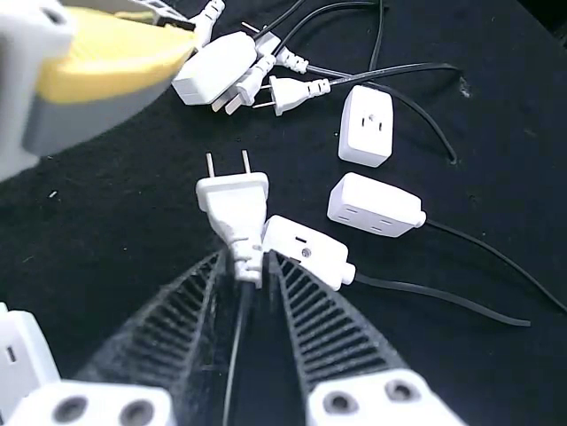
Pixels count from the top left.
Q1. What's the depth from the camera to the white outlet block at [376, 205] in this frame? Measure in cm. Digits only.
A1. 22.4

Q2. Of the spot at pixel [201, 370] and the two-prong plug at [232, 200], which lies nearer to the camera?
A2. spot at pixel [201, 370]

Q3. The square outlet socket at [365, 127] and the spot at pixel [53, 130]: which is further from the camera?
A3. square outlet socket at [365, 127]

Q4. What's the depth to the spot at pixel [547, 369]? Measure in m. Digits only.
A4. 0.245

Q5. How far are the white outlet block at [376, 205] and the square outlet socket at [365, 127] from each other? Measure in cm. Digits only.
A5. 5.5

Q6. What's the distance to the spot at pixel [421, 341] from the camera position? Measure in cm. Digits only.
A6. 23.4

